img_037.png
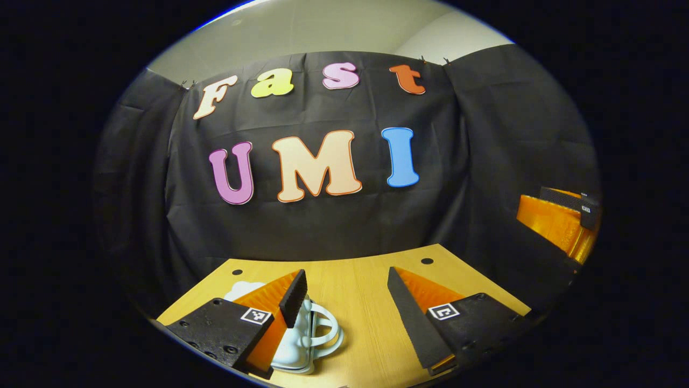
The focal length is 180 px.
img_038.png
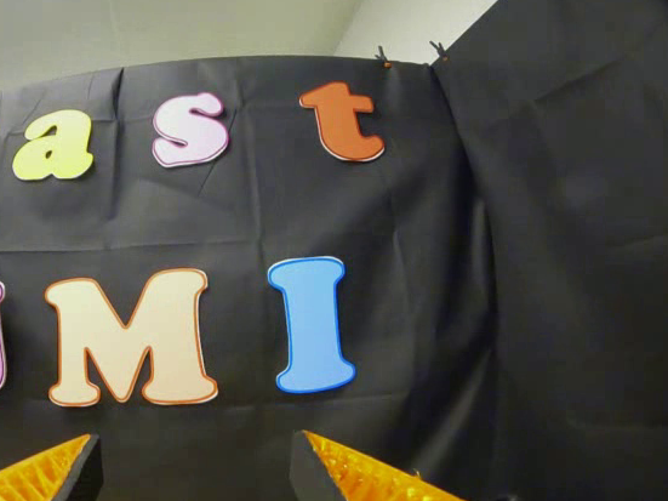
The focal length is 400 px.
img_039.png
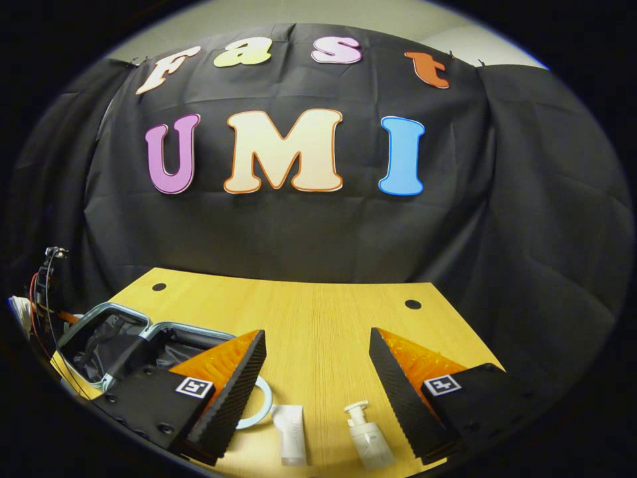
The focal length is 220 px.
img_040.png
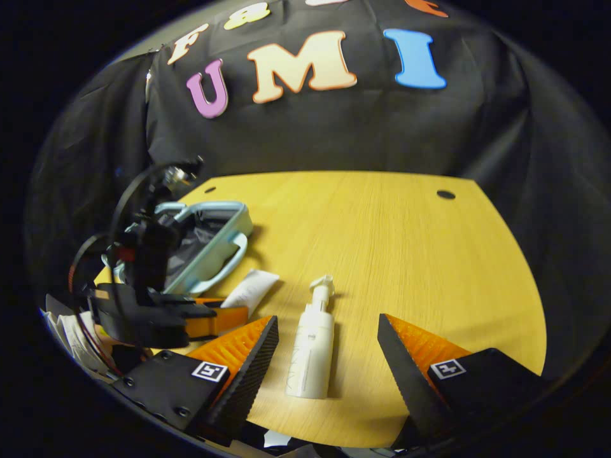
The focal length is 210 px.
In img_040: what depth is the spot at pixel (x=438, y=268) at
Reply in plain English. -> Approximately 0.282 metres.
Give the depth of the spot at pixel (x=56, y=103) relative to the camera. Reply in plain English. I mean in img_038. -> Somewhere near 0.844 metres.
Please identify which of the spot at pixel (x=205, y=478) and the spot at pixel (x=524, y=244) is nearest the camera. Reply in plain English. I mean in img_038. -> Should be the spot at pixel (x=205, y=478).
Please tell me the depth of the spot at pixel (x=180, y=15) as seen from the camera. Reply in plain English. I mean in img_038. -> Estimated at 1.875 metres.
